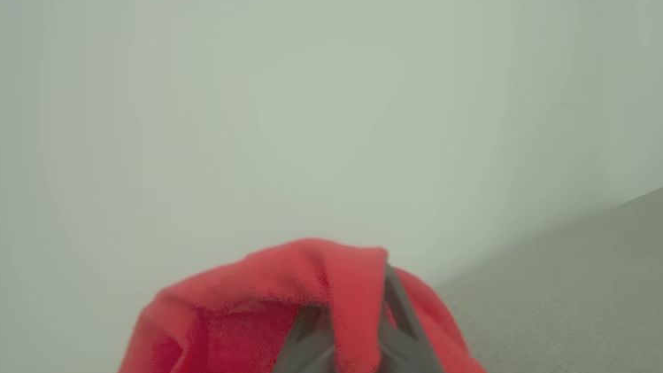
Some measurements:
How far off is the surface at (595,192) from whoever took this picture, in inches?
Looks like 48 inches.

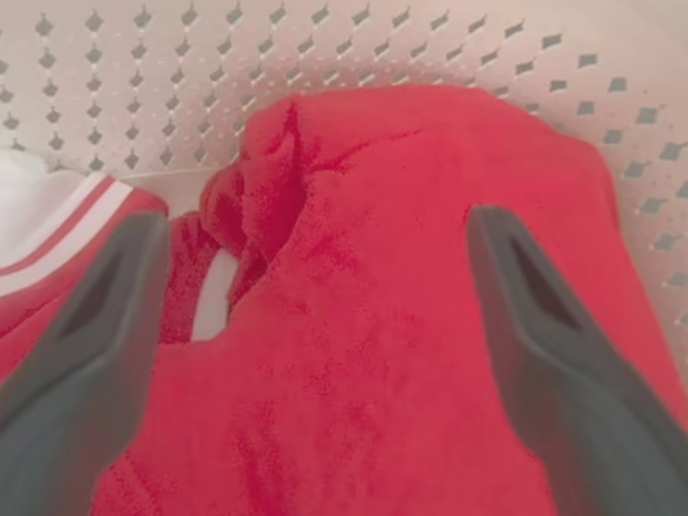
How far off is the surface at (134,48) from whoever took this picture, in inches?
Looks like 8 inches.

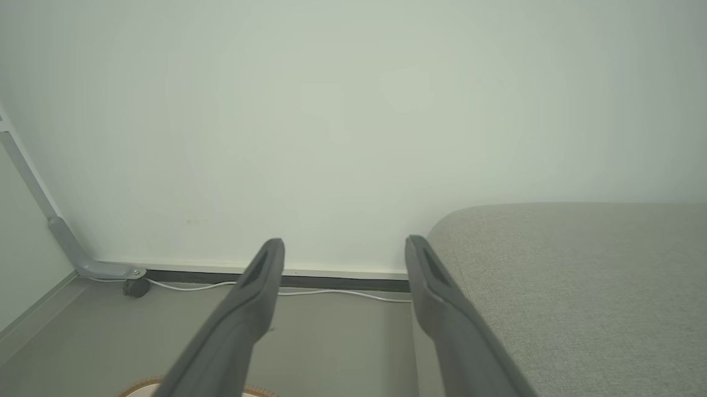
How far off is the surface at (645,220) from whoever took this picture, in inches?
Looks like 16 inches.

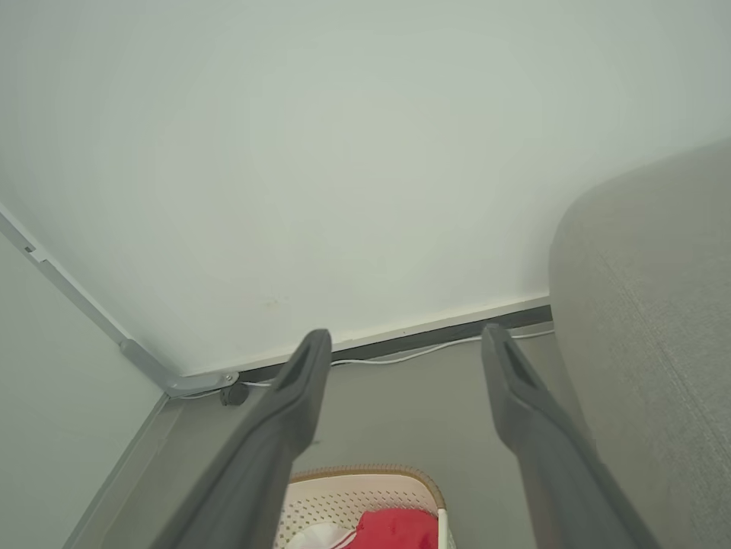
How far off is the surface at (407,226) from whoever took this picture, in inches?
Looks like 27 inches.

